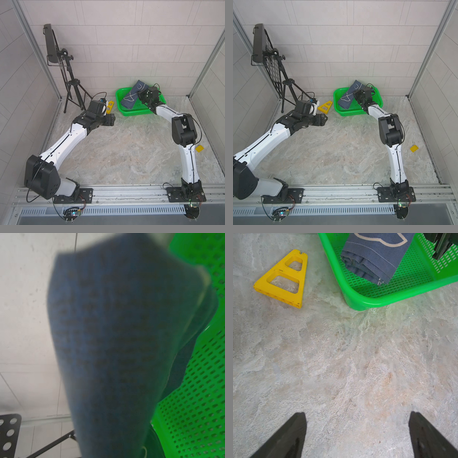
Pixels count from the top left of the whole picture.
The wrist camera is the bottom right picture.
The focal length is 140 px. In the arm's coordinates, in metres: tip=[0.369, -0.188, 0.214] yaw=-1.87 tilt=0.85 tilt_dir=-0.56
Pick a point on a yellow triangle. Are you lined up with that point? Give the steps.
Yellow triangle: pixel (283, 280)
Going straight down, the gripper lands at: (331, 397)
Error right in the picture: about -0.115 m
Error up in the picture: about 0.220 m
Picture right, in the arm's axes = (cos(yaw), sin(yaw)) = (cos(-1.87), sin(-1.87)) = (-0.295, -0.956)
Picture up, in the arm's axes = (-sin(yaw), cos(yaw)) = (0.956, -0.295)
Move = error right * picture right + error up * picture up = -0.115 * (-0.295, -0.956) + 0.220 * (0.956, -0.295) = (0.244, 0.045) m
New position = tip + move = (0.369, -0.188) + (0.244, 0.045) = (0.613, -0.143) m
Length of the move = sqrt(0.244^2 + 0.045^2) = 0.248 m
Lined up (within 0.02 m)? 0.248 >= 0.02, so no
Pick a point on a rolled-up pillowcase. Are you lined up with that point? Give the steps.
Rolled-up pillowcase: pixel (381, 237)
Going straight down, the gripper lands at: (331, 397)
Error right in the picture: about 0.050 m
Error up in the picture: about 0.225 m
Picture right, in the arm's axes = (cos(yaw), sin(yaw)) = (cos(-1.87), sin(-1.87)) = (-0.295, -0.956)
Picture up, in the arm's axes = (-sin(yaw), cos(yaw)) = (0.956, -0.295)
Move = error right * picture right + error up * picture up = 0.050 * (-0.295, -0.956) + 0.225 * (0.956, -0.295) = (0.200, -0.114) m
New position = tip + move = (0.369, -0.188) + (0.200, -0.114) = (0.569, -0.302) m
Length of the move = sqrt(0.200^2 + (-0.114)^2) = 0.230 m
Lined up (within 0.02 m)? 0.230 >= 0.02, so no
